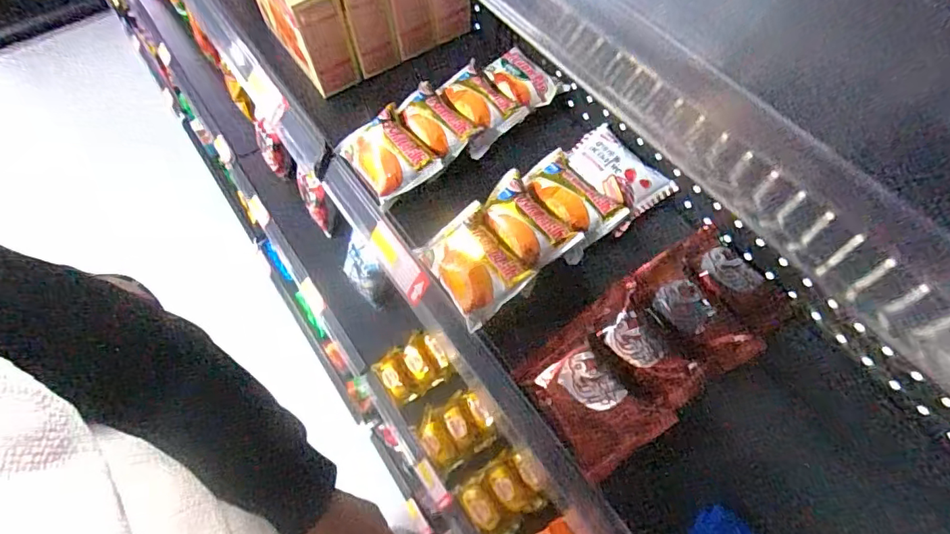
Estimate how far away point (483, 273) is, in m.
0.44
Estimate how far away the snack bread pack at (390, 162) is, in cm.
52.2
